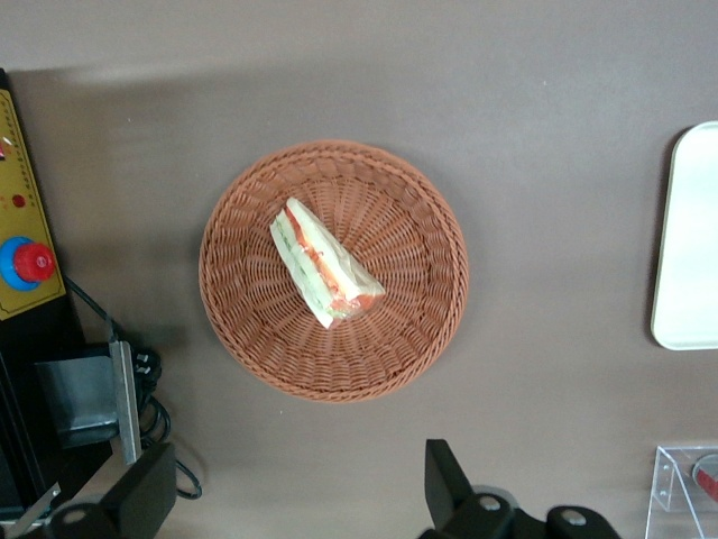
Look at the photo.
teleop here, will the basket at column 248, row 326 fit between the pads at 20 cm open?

nope

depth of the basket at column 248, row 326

About 502 mm.

